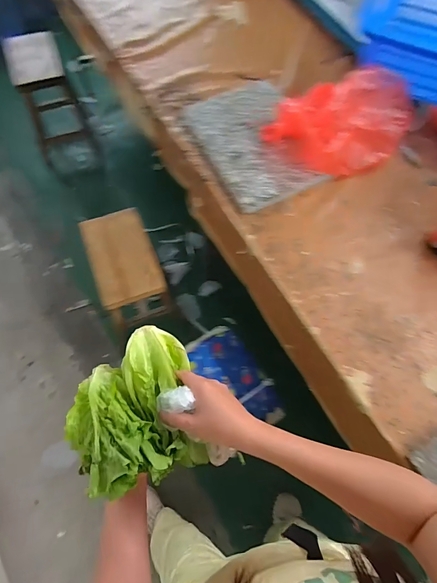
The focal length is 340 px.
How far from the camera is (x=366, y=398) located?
73.1 centimetres

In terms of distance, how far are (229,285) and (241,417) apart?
1.229m

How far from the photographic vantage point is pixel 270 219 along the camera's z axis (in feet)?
3.083

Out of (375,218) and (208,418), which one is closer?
(208,418)

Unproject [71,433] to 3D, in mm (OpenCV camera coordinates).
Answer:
(-183, 177, 401)

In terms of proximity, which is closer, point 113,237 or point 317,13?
point 113,237

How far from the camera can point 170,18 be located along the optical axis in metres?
1.265

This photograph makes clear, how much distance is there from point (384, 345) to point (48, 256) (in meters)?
1.579

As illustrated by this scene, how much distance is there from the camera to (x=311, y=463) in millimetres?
375

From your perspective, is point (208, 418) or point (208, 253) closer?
point (208, 418)

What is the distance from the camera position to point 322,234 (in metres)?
0.938

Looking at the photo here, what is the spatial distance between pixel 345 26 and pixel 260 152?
0.604 metres

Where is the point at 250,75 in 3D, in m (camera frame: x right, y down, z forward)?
(0.105, -0.736, 1.215)

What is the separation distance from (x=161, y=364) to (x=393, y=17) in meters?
1.264

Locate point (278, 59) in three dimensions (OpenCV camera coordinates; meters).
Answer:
(0.199, -0.783, 1.211)

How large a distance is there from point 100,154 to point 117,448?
1.915 meters

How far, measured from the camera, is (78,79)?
2121 mm

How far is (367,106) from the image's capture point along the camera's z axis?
96.1 centimetres

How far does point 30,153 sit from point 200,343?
149.1 cm

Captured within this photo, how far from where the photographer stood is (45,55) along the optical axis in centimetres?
151.3

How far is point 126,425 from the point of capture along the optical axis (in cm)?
39.4

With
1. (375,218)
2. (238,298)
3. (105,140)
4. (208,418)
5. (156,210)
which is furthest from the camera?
(105,140)

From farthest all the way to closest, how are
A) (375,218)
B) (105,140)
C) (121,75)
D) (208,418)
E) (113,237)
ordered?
(105,140), (121,75), (113,237), (375,218), (208,418)
